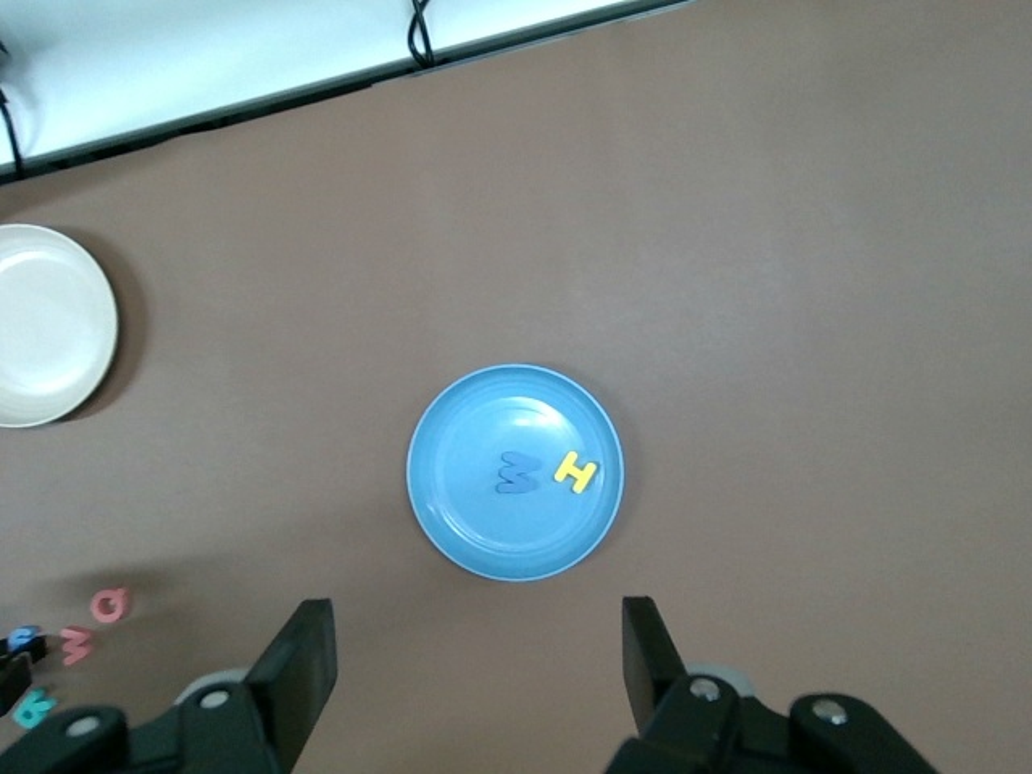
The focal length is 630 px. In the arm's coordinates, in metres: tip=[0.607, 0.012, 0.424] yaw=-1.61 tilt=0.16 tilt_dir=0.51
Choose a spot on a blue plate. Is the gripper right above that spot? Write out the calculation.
Blue plate: at (513, 452)
Spot straight below the gripper: (542, 463)
Offset right in the image ≈ -0.027 m
Offset up in the image ≈ 0.010 m
Image right, in the arm's axes = (cos(yaw), sin(yaw)) = (cos(-1.61), sin(-1.61)) = (-0.039, -0.999)
Image up, in the arm's axes = (-sin(yaw), cos(yaw)) = (0.999, -0.039)
Move = offset right × image right + offset up × image up = -0.027 × (-0.039, -0.999) + 0.010 × (0.999, -0.039) = (0.011, 0.027) m
New position = tip + move = (0.607, 0.012) + (0.011, 0.027) = (0.618, 0.039) m
Length of the move = √(0.011² + 0.027²) = 0.029 m
Lined up (within 0.02 m)? 0.029 ≥ 0.02, so no
